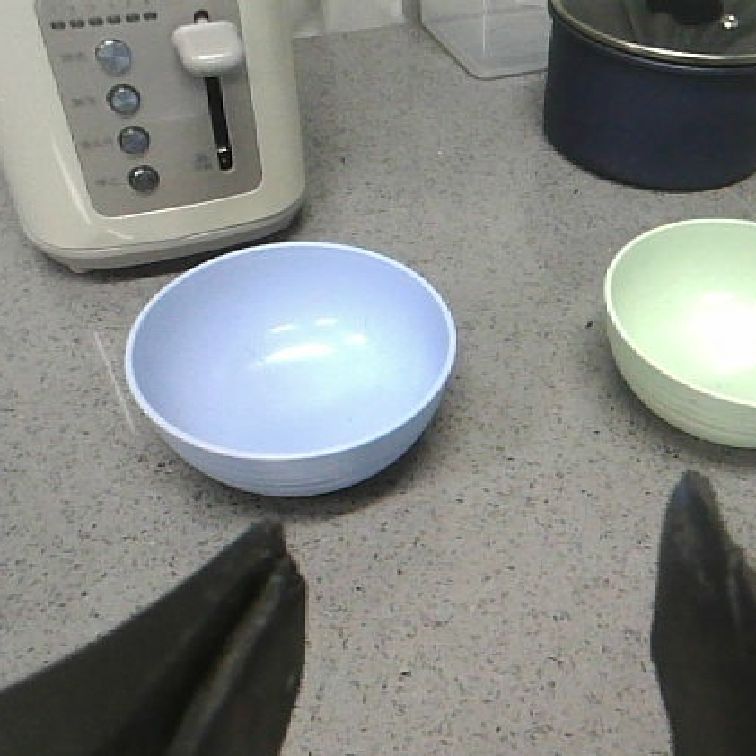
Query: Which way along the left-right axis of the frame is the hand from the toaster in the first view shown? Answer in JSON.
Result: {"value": "right"}
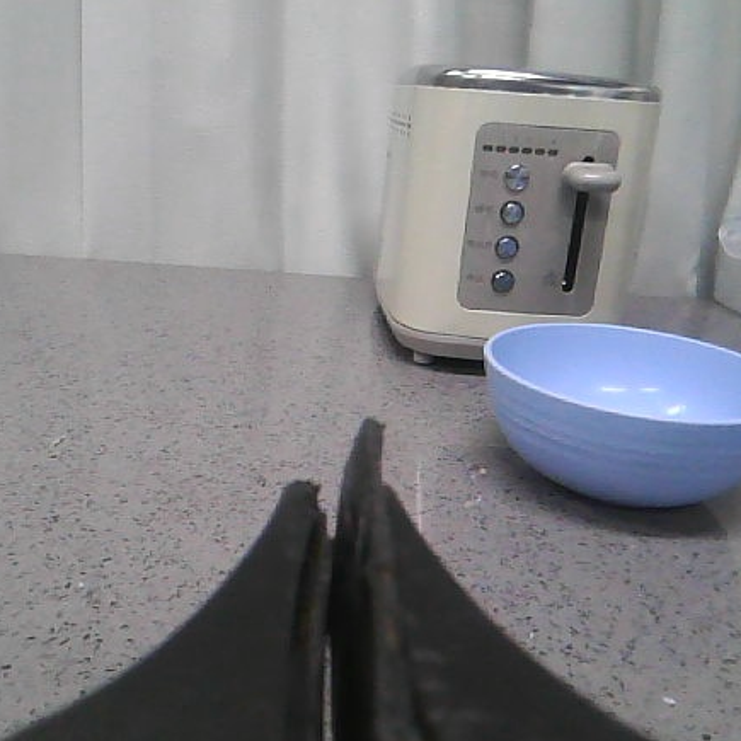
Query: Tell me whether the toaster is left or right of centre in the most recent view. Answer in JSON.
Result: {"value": "right"}
